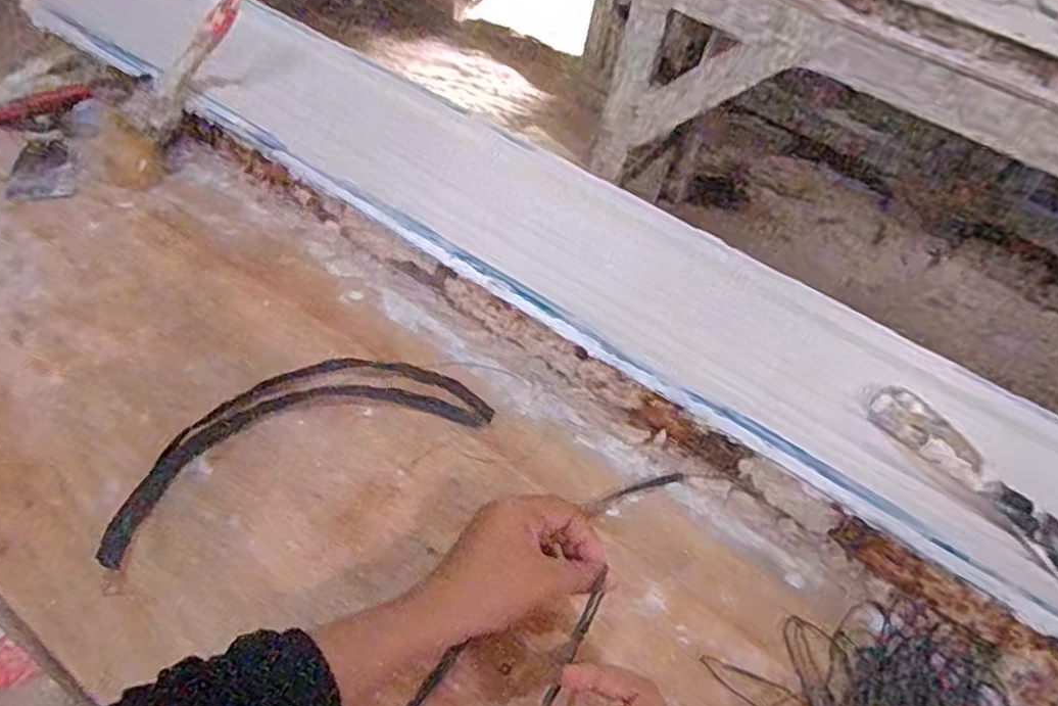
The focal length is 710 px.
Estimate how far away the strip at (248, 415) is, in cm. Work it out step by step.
Endpoints: (95, 554), (487, 403)
True span ~ 31.2 cm
Span in the image = sqrt((487 - 95)**2 + (554 - 403)**2) = 420 px
Distance from the camera = focal length * true span / span in the image = 710 * 31.2 / 420 = 52.7 cm
